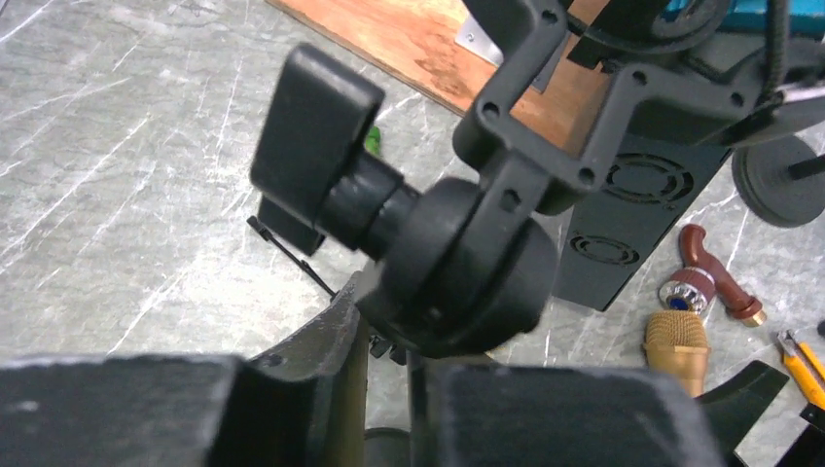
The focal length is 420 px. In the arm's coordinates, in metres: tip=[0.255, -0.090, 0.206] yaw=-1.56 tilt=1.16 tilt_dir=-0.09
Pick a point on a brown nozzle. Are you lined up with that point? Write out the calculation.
Brown nozzle: pixel (743, 305)
Going straight down, the gripper lands at: (394, 285)
Gap right in the picture: about 0.364 m
Gap up in the picture: about 0.020 m (measured in the arm's xy plane; from this camera angle, the point appears below the landing spot)
Picture right, in the arm's axes = (cos(yaw), sin(yaw)) = (cos(-1.56), sin(-1.56)) = (0.011, -1.000)
Picture up, in the arm's axes = (-sin(yaw), cos(yaw)) = (1.000, 0.011)
Move = gap right * picture right + gap up * picture up = 0.364 * (0.011, -1.000) + 0.020 * (1.000, 0.011) = (0.024, -0.364) m
Target = tip + move = (0.255, -0.090) + (0.024, -0.364) = (0.279, -0.454) m
Distance to move = sqrt(0.024^2 + (-0.364)^2) = 0.365 m
Lined up (within 0.02 m)? 0.365 >= 0.02, so no
